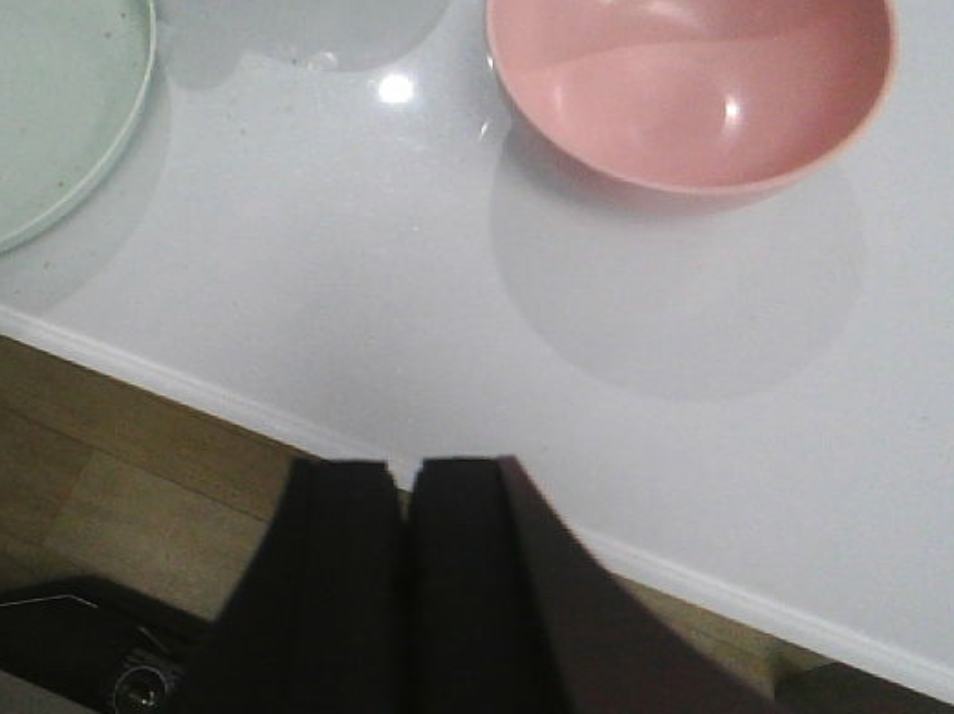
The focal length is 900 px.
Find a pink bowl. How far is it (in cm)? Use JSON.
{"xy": [693, 30], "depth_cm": 35.0}
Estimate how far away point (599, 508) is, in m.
0.30
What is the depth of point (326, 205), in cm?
34.8
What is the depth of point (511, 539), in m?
0.09
